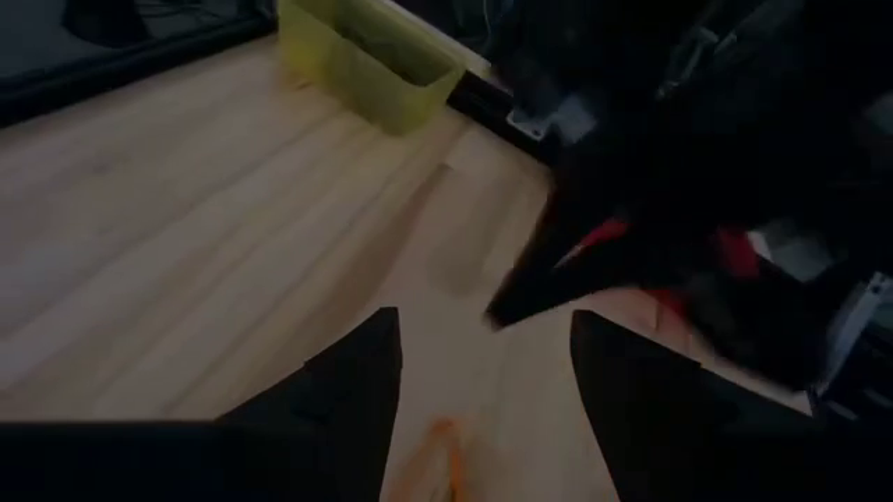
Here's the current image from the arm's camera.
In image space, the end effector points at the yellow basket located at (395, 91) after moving up.
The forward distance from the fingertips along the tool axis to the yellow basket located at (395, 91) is 15 in.
